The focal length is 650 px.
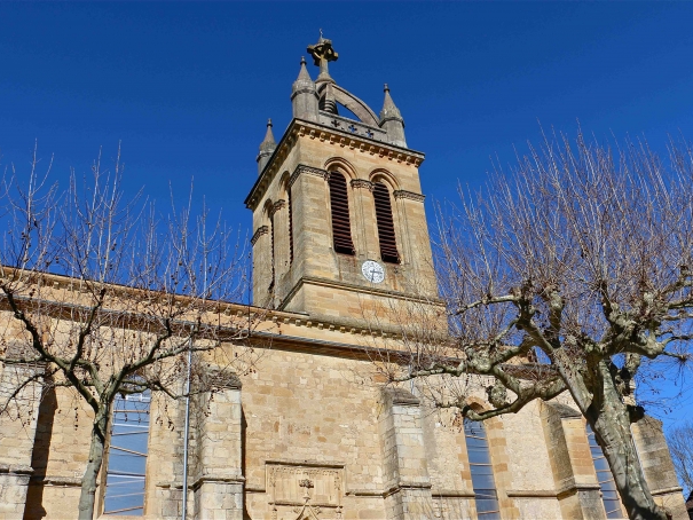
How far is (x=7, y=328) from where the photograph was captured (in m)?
13.1

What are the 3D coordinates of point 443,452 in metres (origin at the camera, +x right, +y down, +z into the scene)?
(2.44, 4.84, 16.13)

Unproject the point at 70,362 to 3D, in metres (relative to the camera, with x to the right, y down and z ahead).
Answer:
(-3.74, 1.39, 8.84)

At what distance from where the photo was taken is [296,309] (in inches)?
732

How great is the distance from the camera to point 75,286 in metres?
14.4

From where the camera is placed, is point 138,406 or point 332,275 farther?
point 332,275

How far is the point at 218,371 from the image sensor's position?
13.6 m

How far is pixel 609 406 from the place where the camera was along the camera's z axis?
973 centimetres

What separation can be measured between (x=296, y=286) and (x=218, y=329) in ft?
23.8

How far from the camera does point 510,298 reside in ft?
34.6

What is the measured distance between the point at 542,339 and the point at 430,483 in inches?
216

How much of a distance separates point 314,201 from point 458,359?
8.37m

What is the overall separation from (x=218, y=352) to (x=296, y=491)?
366 cm

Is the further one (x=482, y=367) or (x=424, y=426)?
(x=424, y=426)

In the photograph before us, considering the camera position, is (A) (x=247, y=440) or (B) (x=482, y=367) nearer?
(B) (x=482, y=367)

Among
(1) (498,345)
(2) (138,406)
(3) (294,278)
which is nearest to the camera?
(1) (498,345)

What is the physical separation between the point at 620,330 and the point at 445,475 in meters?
7.41

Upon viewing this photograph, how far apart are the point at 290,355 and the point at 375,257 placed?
5707 millimetres

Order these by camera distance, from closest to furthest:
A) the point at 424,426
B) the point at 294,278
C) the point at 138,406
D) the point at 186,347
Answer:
the point at 186,347 < the point at 138,406 < the point at 424,426 < the point at 294,278

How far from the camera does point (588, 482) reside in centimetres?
1646

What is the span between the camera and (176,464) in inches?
515

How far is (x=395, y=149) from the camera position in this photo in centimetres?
2314

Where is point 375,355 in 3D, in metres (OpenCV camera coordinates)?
(0.75, 2.50, 16.86)
